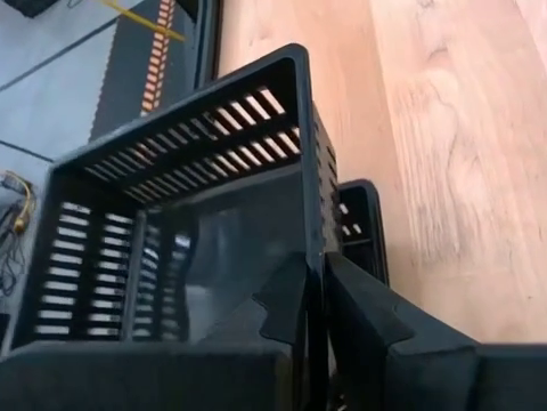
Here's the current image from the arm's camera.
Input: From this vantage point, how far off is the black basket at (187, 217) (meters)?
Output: 0.205
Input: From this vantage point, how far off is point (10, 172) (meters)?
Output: 2.376
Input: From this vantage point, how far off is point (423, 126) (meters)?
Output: 0.243
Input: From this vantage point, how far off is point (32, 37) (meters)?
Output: 3.206
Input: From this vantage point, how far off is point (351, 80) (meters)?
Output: 0.287
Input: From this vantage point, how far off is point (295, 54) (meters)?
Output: 0.136
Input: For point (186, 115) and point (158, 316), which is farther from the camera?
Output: point (158, 316)
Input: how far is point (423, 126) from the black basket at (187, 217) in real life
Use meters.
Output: 0.163
